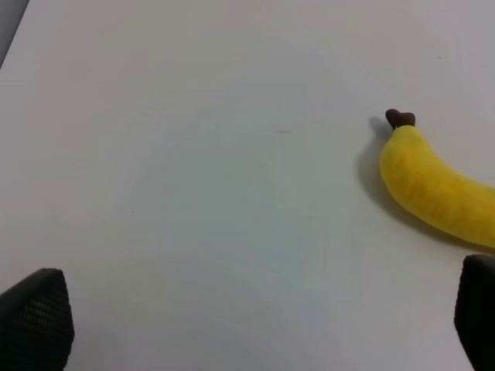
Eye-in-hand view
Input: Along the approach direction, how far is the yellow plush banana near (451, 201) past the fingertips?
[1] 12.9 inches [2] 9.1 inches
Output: [2]
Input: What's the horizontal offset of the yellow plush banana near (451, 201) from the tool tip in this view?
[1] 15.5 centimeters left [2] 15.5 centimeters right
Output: [2]
